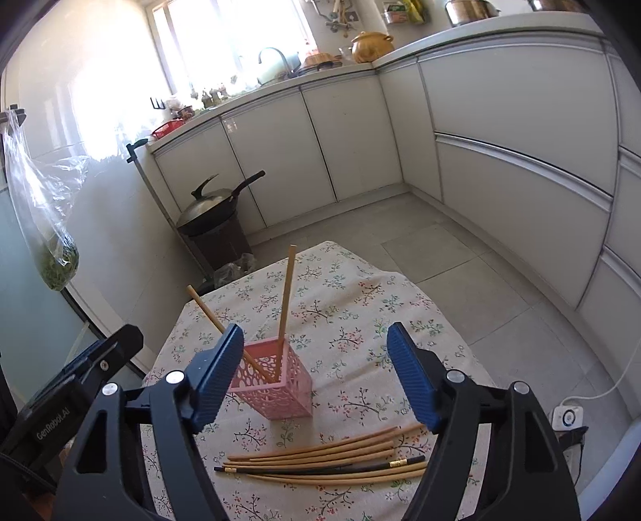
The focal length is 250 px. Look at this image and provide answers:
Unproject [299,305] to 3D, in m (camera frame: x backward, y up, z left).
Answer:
(-0.468, -0.077, 0.033)

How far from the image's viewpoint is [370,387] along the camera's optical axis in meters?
0.304

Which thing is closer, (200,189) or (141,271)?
(141,271)

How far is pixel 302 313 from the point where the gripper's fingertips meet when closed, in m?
0.327

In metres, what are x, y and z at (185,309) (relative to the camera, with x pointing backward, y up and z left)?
(-0.610, -0.123, 0.362)

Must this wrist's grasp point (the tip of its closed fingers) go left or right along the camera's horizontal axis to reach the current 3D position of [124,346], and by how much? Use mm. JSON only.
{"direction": "left", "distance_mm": 115}

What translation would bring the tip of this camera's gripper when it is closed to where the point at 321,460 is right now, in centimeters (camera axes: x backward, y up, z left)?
(-10.3, -20.3, -0.5)

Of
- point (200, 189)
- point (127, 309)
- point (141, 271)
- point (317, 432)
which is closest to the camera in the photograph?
point (317, 432)

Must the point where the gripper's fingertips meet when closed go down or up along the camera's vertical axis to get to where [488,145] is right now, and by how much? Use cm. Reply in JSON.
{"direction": "up", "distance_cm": 39.1}

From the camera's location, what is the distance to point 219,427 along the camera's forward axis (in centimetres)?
30.4

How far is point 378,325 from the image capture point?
1.267 ft

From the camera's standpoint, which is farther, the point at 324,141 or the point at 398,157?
the point at 398,157

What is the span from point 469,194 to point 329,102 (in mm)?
762

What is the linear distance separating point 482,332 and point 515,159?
483mm

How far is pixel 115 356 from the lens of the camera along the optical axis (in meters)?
0.098

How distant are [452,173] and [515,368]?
0.719 meters

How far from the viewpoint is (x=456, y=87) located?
523 mm

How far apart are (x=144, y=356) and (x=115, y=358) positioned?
54.5 cm

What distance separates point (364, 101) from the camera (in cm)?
101.1

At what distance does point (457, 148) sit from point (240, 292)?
2.740 ft

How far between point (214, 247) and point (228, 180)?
0.359m

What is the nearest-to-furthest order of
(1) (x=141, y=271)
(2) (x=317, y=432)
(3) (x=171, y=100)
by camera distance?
(2) (x=317, y=432) < (1) (x=141, y=271) < (3) (x=171, y=100)

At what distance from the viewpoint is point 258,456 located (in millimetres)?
253

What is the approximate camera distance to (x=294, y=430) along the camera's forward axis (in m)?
0.281

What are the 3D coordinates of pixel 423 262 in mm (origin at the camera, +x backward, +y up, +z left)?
(-850, 9, -395)

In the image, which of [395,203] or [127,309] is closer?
[127,309]

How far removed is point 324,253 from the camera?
1.947ft
